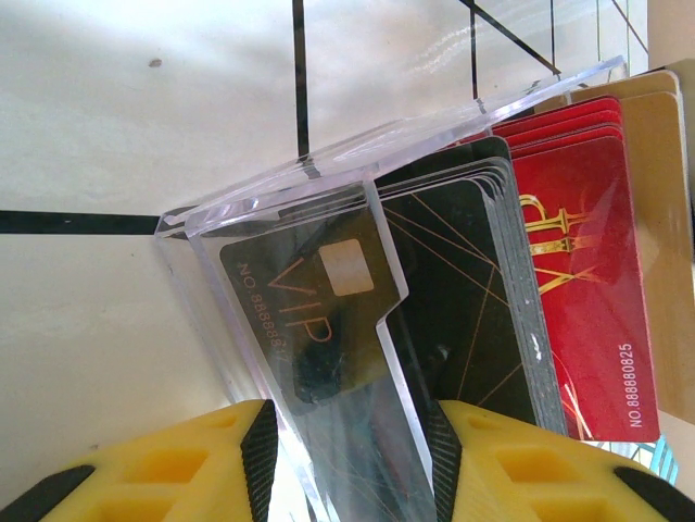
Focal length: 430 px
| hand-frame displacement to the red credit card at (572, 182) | right: 0.053m, up: 0.044m and forward: 0.032m |
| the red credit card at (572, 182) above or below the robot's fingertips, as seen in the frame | above |
